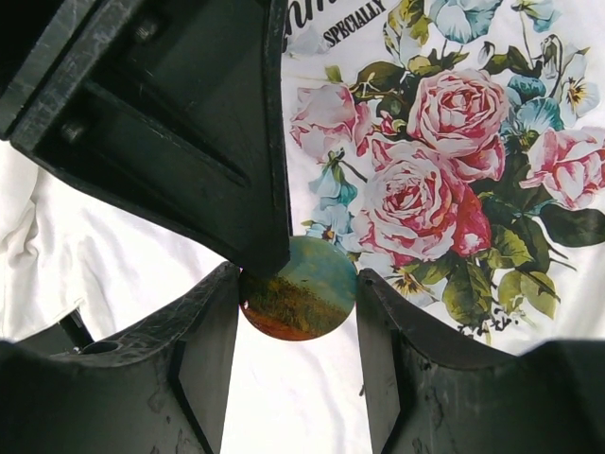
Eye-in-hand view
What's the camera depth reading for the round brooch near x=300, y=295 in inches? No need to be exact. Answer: The round brooch near x=300, y=295 sits about 6 inches away.
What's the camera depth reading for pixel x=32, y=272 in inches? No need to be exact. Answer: Pixel x=32, y=272 sits about 11 inches away.
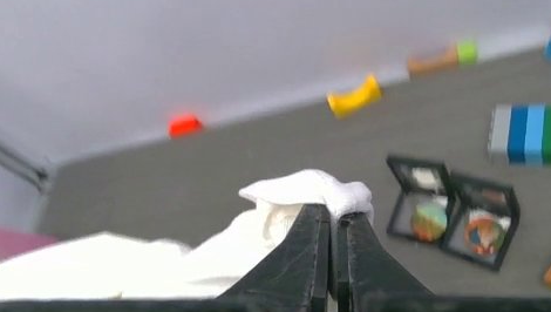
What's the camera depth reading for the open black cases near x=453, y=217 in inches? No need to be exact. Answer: The open black cases near x=453, y=217 sits about 23 inches away.
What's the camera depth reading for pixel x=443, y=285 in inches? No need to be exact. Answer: Pixel x=443, y=285 sits about 21 inches away.
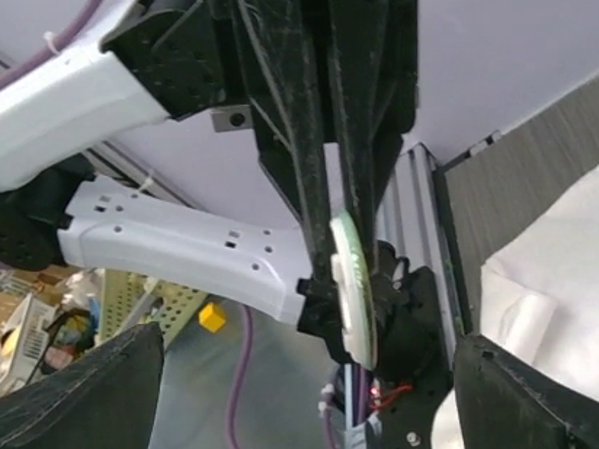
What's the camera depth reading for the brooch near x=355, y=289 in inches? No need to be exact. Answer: The brooch near x=355, y=289 sits about 6 inches away.
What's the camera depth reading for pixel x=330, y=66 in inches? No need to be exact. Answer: Pixel x=330, y=66 sits about 7 inches away.
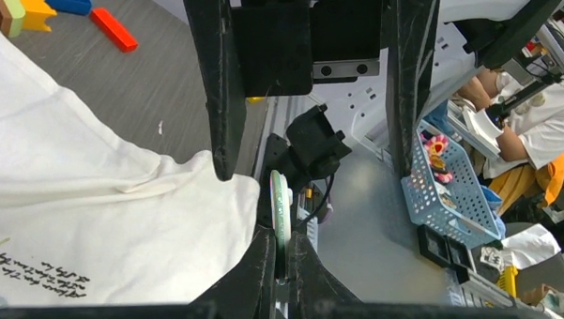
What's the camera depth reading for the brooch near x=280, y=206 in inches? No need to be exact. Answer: The brooch near x=280, y=206 sits about 6 inches away.
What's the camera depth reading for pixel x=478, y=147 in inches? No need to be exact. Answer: Pixel x=478, y=147 sits about 55 inches away.
